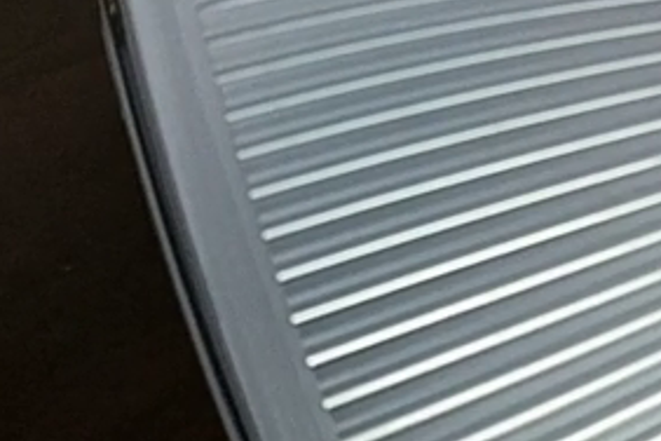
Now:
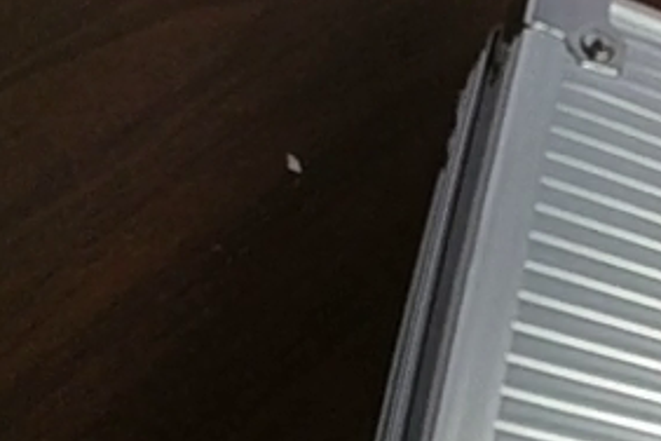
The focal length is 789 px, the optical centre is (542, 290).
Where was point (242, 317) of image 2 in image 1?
hidden
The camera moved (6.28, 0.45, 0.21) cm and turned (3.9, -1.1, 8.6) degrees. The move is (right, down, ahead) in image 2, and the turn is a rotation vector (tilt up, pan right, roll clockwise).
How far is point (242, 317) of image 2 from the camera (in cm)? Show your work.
Same point in image 1: hidden, so can't triangulate
Depth by eye ≈ 15.8 cm
